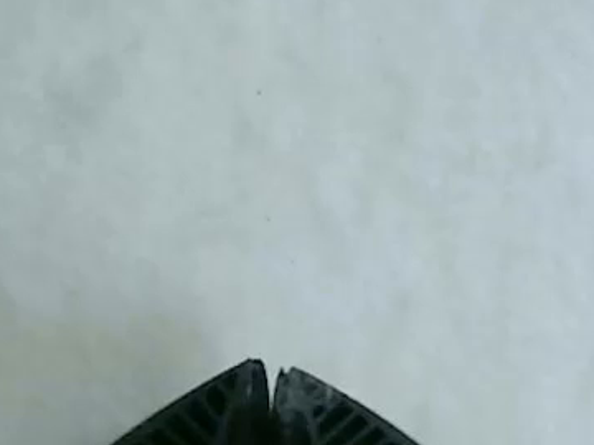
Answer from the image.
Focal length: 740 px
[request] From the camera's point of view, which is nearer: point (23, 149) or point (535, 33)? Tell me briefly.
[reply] Closer: point (23, 149)
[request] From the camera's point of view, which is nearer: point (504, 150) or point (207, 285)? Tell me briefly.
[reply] Closer: point (207, 285)
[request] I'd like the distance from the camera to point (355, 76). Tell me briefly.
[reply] Depth: 18.4 cm.
